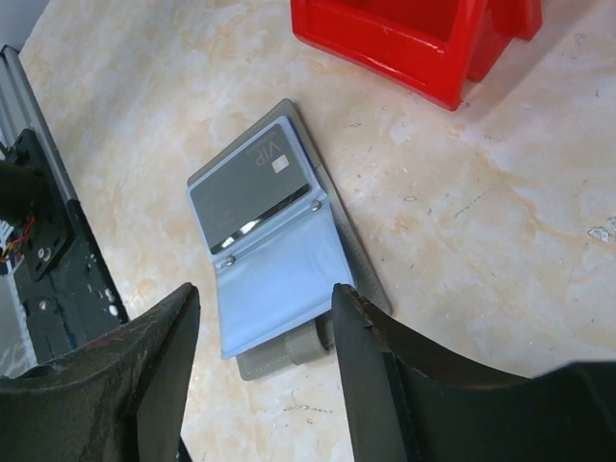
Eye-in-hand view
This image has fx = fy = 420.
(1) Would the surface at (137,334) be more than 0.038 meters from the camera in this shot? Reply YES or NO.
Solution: YES
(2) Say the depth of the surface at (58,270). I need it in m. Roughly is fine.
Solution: approx. 0.39 meters
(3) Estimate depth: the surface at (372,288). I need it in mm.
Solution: approx. 230 millimeters
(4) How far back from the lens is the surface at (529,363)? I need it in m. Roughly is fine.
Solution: approx. 0.19 meters
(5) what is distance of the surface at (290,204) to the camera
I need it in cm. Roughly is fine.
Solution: approx. 26 centimeters
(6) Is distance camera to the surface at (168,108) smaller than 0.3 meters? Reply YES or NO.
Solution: NO
